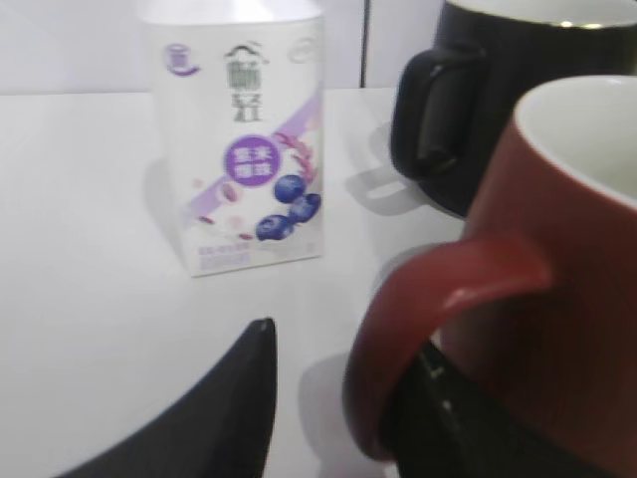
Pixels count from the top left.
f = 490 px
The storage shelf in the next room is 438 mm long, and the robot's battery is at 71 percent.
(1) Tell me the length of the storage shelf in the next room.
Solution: The storage shelf is 438 mm long.
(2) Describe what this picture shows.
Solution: A red mug, a black mug and a white carton with purple designs and Chinese writing stand on a white surface, with dark gripper fingers in the foreground.
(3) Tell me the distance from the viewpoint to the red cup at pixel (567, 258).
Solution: Approximately 9.6 cm
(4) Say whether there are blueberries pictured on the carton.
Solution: Yes, there are.
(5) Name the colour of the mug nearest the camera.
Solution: The nearest mug is red.
